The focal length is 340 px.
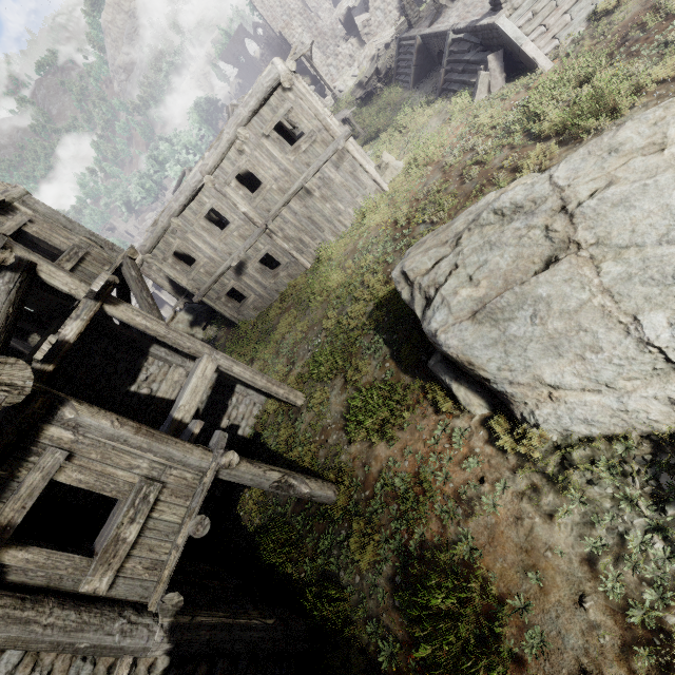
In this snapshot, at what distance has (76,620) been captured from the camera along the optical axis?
402 centimetres

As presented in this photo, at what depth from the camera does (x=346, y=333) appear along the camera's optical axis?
10.5 m

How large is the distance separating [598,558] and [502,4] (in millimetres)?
15576

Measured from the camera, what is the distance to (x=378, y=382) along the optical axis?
25.9 ft

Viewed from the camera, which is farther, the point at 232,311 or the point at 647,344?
the point at 232,311

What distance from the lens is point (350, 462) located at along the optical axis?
25.0ft

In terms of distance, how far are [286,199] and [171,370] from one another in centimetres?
787

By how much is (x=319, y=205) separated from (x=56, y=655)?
1364 centimetres

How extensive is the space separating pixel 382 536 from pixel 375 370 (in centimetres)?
374

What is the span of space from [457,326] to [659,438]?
2.88 meters

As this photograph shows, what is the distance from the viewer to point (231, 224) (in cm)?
1386

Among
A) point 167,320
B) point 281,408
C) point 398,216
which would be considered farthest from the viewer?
point 167,320

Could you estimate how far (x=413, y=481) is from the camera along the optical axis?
623cm

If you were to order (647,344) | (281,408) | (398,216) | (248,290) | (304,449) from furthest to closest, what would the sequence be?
(248,290), (398,216), (281,408), (304,449), (647,344)

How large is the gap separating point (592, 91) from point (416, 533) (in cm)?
1026

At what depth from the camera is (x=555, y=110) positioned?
8719 millimetres

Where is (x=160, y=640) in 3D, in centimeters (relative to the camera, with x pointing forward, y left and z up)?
(449, 235, -403)

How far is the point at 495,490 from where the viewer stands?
5301mm

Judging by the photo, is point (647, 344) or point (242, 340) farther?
point (242, 340)

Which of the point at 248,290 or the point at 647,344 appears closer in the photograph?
the point at 647,344

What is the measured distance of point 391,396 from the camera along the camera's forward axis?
7582 millimetres

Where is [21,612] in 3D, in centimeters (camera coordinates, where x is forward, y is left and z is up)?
(375, 351, -305)

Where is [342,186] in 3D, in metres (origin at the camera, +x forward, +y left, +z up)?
(13.38, -0.19, 6.00)
